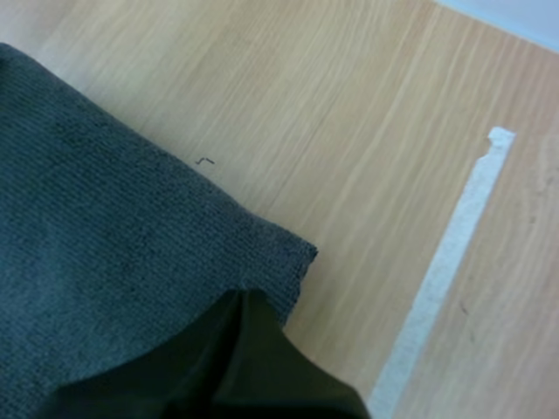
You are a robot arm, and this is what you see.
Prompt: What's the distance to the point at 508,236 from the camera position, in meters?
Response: 0.163 m

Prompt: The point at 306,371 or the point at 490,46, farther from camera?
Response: The point at 490,46

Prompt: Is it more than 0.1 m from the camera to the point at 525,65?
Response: Yes

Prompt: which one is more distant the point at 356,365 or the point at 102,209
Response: The point at 356,365

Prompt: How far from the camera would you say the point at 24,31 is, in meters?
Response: 0.194 m

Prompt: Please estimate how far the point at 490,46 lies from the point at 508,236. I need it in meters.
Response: 0.105 m

